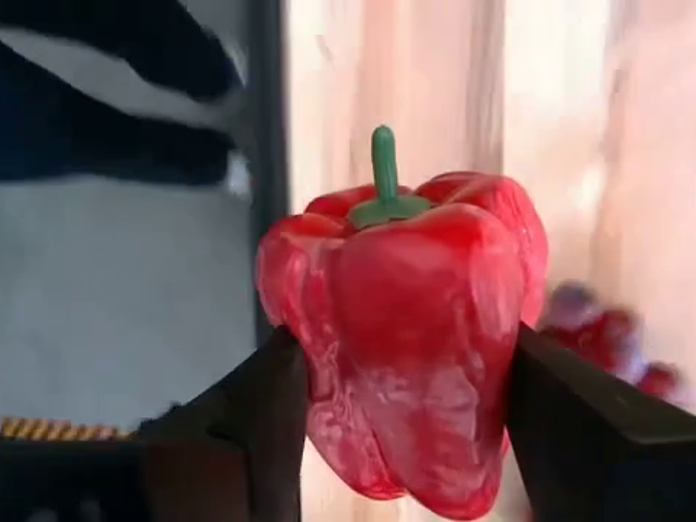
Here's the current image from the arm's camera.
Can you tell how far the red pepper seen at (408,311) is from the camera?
7.8 cm

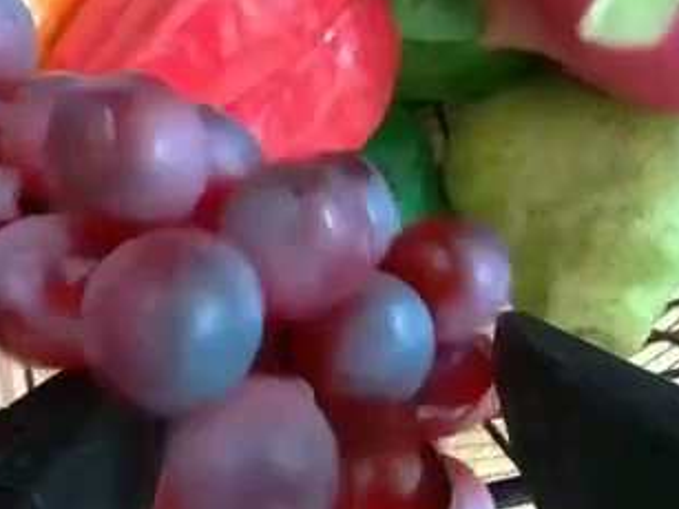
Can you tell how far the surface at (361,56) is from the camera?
17.5 cm

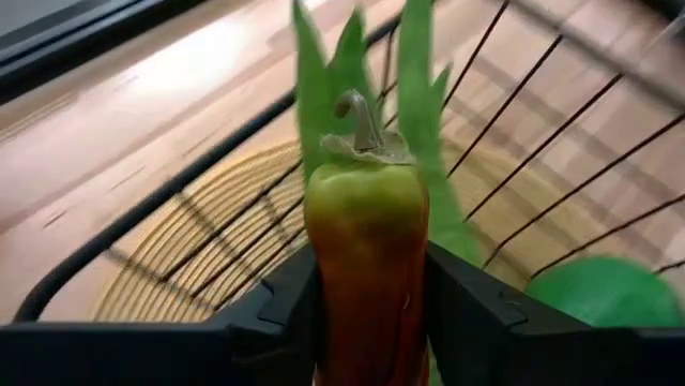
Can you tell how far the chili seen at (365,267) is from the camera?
8.2 cm

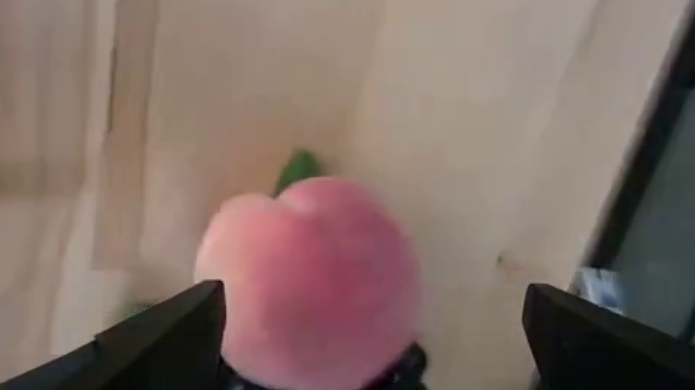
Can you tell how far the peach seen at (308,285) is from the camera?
16.3 cm

